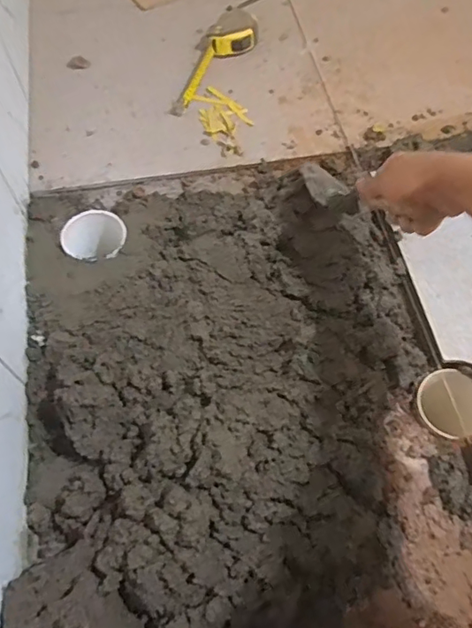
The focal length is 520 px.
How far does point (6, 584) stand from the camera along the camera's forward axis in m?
0.509

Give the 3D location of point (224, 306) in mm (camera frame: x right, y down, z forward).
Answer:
(-14, -11, 690)

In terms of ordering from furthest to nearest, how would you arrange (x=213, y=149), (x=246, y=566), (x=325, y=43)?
(x=325, y=43) > (x=213, y=149) > (x=246, y=566)

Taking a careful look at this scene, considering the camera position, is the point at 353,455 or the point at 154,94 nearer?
the point at 353,455

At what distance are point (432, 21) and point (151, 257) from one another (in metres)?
0.791

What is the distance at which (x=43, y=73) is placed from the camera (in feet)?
2.959

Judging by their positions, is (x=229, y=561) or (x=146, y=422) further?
(x=146, y=422)

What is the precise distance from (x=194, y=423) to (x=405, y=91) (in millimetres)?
725

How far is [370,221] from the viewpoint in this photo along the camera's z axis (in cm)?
76.1

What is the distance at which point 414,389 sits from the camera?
67.6cm

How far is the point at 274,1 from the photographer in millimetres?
1043

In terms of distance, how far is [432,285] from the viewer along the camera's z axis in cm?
69.4

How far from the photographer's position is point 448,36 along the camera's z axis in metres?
1.012

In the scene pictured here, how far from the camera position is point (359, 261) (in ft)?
2.429

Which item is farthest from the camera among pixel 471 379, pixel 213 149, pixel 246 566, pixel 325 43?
pixel 325 43

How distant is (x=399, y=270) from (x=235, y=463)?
35.2cm

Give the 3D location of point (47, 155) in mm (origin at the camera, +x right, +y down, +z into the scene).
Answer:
(-295, -250, 822)

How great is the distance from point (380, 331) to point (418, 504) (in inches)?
8.19

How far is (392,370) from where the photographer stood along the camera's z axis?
659 mm

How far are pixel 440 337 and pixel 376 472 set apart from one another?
18.9 centimetres

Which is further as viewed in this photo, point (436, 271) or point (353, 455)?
point (436, 271)

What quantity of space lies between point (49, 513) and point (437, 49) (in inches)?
40.63

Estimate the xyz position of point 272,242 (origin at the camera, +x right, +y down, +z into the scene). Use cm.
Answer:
(5.1, -9.8, 71.0)
